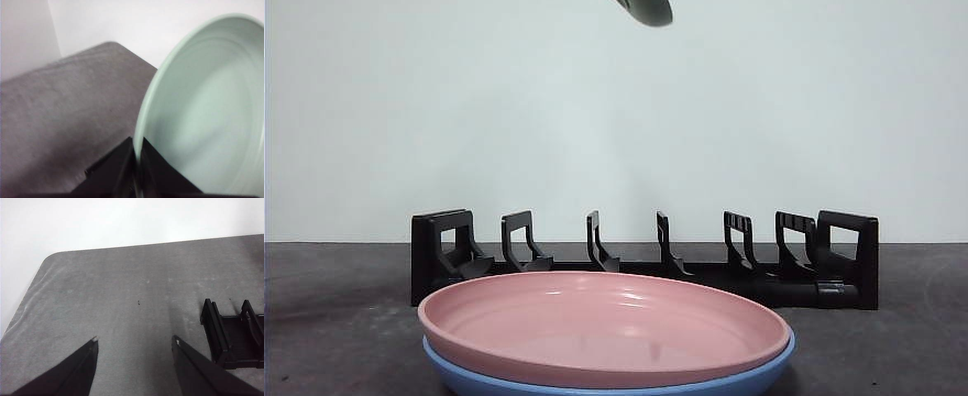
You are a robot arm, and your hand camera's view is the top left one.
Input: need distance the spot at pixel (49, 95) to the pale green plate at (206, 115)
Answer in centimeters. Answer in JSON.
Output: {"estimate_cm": 57.7}
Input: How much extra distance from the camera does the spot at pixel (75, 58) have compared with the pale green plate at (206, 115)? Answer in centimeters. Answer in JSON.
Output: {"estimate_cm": 60.3}
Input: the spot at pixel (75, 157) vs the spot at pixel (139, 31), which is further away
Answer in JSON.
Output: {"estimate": "spot at pixel (139, 31)"}
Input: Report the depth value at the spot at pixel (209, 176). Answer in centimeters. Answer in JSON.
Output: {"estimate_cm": 18.5}
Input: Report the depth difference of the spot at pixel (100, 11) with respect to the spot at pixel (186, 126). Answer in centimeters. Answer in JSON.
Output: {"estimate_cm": 62.7}
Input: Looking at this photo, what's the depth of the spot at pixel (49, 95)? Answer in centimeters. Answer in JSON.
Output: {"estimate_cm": 62.5}
